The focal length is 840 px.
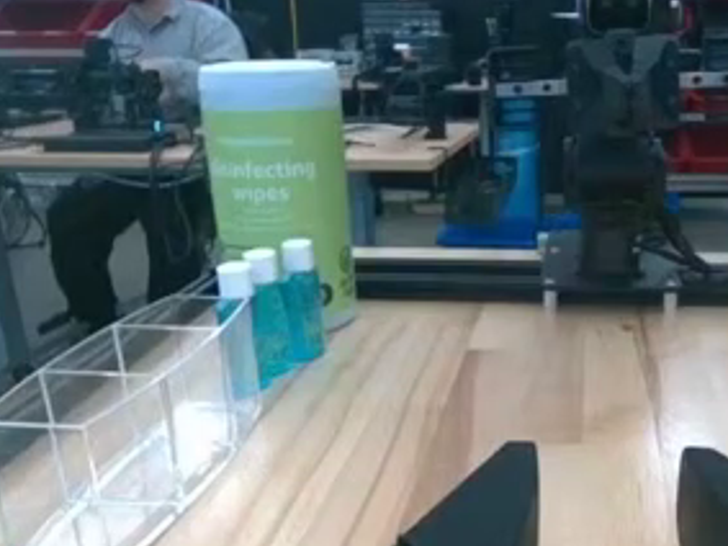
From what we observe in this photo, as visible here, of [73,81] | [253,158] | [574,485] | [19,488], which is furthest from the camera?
[73,81]

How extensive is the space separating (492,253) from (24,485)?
50.2 cm

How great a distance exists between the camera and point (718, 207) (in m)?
3.769

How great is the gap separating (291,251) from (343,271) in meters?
0.084

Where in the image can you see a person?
(147, 47)

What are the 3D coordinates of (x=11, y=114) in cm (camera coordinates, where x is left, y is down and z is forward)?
(96.2, -43.5, 259.4)

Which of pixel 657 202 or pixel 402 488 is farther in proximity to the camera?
pixel 657 202

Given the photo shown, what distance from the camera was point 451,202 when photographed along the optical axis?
95.08 inches

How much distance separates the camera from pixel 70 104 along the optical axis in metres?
2.423

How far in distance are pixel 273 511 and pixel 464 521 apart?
15.35 inches

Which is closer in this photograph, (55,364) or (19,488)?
(55,364)

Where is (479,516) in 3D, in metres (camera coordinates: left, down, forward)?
(-0.011, 0.024, 0.080)

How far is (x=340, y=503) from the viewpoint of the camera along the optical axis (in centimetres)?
45.2

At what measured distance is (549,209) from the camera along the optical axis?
2.733m

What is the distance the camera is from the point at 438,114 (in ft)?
7.534

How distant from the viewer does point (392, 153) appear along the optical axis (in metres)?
2.055

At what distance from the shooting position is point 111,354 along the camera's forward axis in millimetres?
491

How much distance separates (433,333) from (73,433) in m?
0.337
